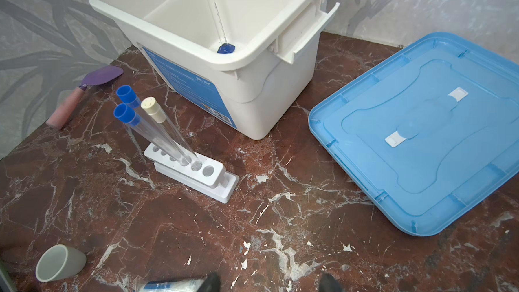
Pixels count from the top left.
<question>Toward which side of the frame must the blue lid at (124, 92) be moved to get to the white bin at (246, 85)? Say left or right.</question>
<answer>Right.</answer>
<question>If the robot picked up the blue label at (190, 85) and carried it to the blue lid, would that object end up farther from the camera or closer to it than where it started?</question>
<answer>Closer.</answer>
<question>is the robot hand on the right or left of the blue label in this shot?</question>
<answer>Right.</answer>
